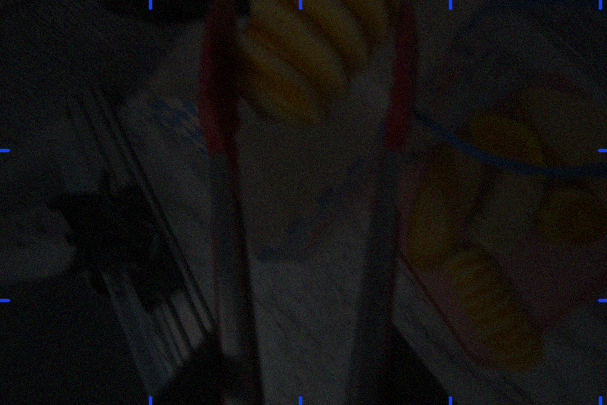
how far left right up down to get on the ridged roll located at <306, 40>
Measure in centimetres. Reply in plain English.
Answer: Getting the TCP in line with the ridged roll located at <306, 40> takes 0.2 cm right and 8.8 cm up.
